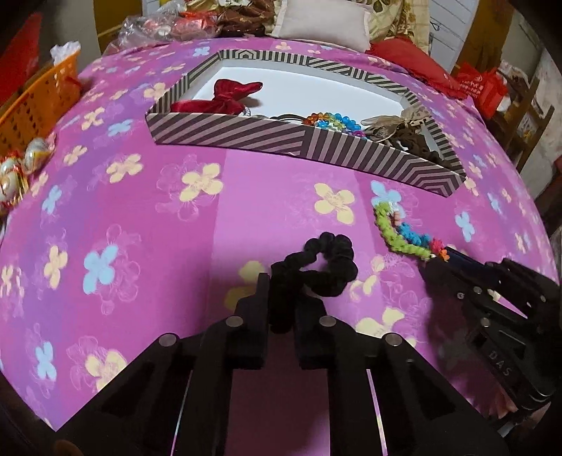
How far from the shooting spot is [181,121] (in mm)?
156

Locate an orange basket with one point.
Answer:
(39,102)

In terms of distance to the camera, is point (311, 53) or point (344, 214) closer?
point (344, 214)

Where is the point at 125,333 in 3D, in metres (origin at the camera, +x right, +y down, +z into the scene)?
(-0.098, 0.066, 0.101)

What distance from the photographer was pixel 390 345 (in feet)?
0.20

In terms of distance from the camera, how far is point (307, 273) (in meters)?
0.12

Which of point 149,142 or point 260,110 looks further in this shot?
point 260,110

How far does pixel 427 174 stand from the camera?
0.17 metres

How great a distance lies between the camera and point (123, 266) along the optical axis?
122mm

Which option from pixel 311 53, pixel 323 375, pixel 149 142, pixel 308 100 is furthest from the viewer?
pixel 311 53

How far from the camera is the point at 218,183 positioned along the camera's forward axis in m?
0.16

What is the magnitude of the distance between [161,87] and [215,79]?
0.08 metres

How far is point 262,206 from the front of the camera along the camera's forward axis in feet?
0.51

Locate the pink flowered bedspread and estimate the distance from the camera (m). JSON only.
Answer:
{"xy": [141, 210], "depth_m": 0.144}

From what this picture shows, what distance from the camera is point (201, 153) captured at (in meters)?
0.18

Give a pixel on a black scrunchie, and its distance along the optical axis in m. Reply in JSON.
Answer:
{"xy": [316, 263], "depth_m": 0.139}

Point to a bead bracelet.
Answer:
(334, 123)

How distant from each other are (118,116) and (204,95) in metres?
0.13

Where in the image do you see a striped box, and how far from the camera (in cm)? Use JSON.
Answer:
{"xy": [246, 132], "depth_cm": 16.3}

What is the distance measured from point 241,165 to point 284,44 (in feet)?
1.57

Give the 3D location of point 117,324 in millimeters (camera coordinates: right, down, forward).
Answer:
(-105, 62, 102)

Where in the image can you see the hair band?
(400, 232)

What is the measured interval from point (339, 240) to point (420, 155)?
0.16m
